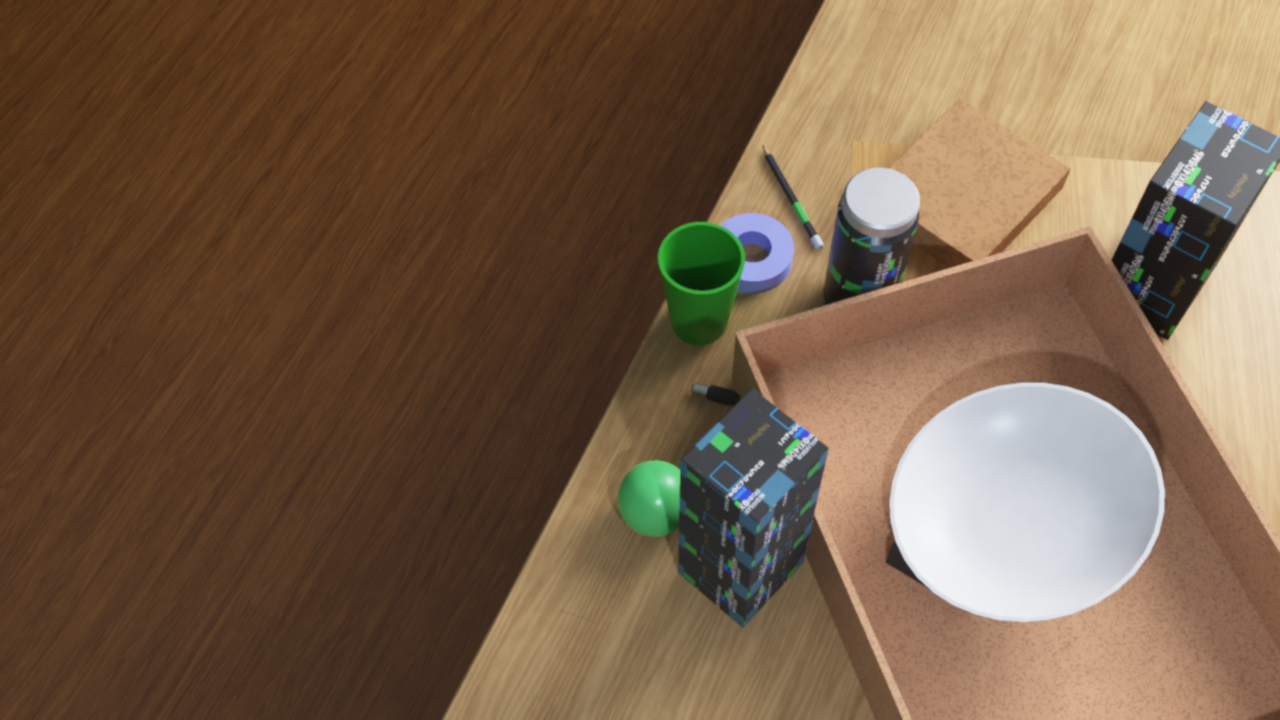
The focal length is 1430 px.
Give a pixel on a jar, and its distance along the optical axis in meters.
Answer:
[871,234], 1.059 meters

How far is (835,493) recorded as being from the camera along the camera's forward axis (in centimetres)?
109.8

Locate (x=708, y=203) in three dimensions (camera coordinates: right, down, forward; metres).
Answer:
(0.104, -0.237, 2.156)

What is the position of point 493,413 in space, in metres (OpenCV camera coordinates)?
(-0.204, 0.074, 1.983)

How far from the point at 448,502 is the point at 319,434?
0.213 m

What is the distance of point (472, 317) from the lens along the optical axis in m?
2.062

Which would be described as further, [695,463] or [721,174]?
[721,174]

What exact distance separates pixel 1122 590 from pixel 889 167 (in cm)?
40.0

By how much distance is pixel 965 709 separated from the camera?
3.323 feet

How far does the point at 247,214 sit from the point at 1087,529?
1505mm

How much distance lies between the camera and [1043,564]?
100.9 centimetres

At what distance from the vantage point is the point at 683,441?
1126 mm

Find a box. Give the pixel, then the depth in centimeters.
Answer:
(1193,212), 104.0 centimeters

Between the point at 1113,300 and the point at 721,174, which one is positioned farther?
the point at 721,174

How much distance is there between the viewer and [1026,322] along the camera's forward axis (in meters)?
1.171

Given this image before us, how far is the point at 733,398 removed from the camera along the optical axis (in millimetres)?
1132

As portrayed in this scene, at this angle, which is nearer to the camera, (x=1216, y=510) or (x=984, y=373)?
(x=1216, y=510)

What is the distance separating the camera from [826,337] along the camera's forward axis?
1132 mm

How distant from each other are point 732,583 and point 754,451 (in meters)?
0.134
